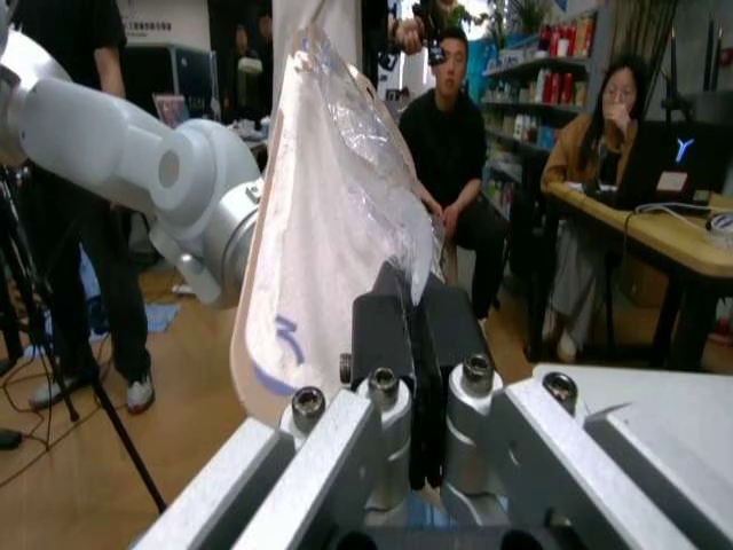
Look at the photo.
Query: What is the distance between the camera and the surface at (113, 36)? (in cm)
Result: Depth: 137cm.
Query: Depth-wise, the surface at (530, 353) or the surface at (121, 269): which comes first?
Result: The surface at (121, 269).
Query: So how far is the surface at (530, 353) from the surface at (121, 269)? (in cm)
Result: 204cm or so.
